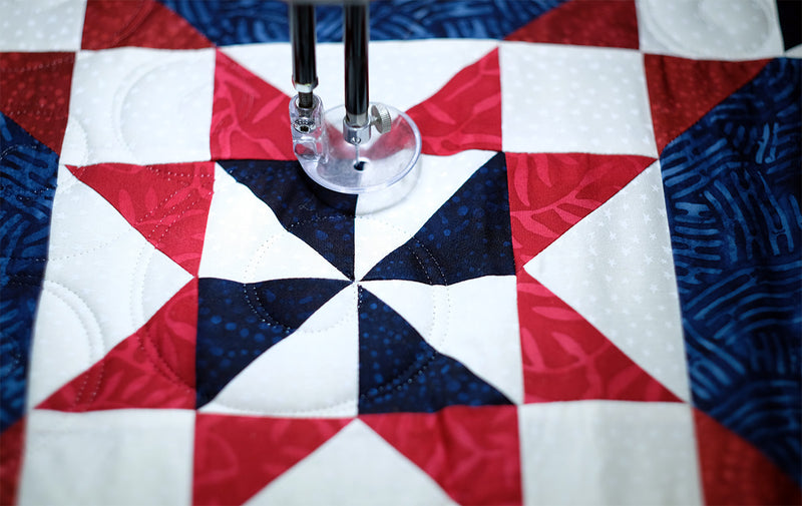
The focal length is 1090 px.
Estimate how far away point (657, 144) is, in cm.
35.3
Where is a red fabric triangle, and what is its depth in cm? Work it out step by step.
Location: (573, 355)
Endpoints: (519, 315), (680, 401)
Size in pixels = sqrt((680 - 519)^2 + (401 - 315)^2) = 183 px
Actual size ≈ 5.2 cm
Distance = focal length * actual size / size in pixels = 1090 * 5.2 / 183 = 31.0 cm
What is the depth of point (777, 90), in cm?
36.4
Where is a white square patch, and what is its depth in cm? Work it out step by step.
Location: (573, 100)
Endpoints: (501, 86), (650, 114)
Size in pixels = sqrt((650 - 501)^2 + (114 - 86)^2) = 152 px
Actual size ≈ 5.0 cm
Distance = focal length * actual size / size in pixels = 1090 * 5.0 / 152 = 35.9 cm
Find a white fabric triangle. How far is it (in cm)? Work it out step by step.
Location: (383, 67)
Endpoints: (223, 51), (497, 45)
Size in pixels = sqrt((497 - 223)^2 + (51 - 45)^2) = 274 px
Actual size ≈ 9.3 cm
Distance = focal length * actual size / size in pixels = 1090 * 9.3 / 274 = 37.0 cm
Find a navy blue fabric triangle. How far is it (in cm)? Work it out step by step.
Location: (409, 368)
Endpoints: (359, 334), (501, 404)
Size in pixels = sqrt((501 - 359)^2 + (404 - 334)^2) = 158 px
Actual size ≈ 4.6 cm
Distance = focal length * actual size / size in pixels = 1090 * 4.6 / 158 = 31.7 cm
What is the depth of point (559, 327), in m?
0.32
